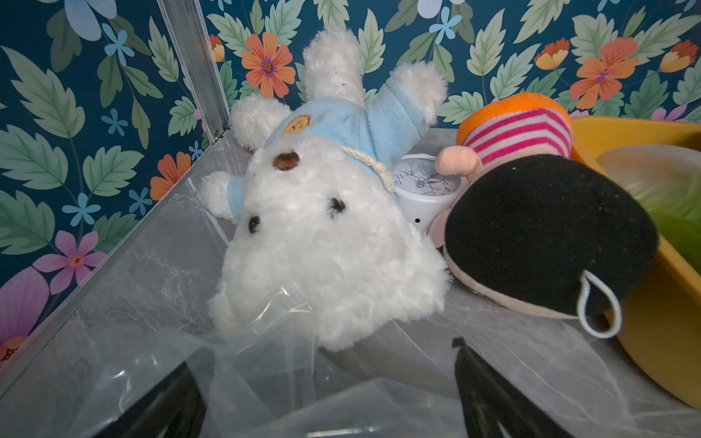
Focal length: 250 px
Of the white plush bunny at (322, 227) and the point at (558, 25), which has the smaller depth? That would be the white plush bunny at (322, 227).
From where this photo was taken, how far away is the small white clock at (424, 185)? Roughly 228 mm from the viewpoint.
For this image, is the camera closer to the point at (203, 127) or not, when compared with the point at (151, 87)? No.
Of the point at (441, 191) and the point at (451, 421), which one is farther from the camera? The point at (441, 191), it's more distant.
